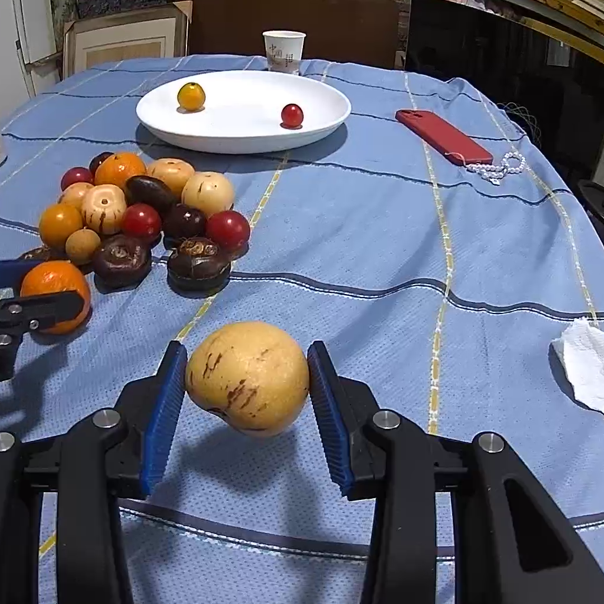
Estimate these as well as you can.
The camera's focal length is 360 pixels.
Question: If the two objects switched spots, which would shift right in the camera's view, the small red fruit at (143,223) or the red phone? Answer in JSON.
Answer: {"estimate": "the small red fruit"}

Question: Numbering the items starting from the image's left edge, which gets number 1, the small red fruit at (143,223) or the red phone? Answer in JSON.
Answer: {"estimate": "the small red fruit"}

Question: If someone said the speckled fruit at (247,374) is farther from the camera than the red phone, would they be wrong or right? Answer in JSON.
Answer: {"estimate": "wrong"}

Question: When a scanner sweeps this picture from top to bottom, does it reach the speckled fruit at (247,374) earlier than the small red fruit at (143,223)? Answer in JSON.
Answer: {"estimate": "no"}

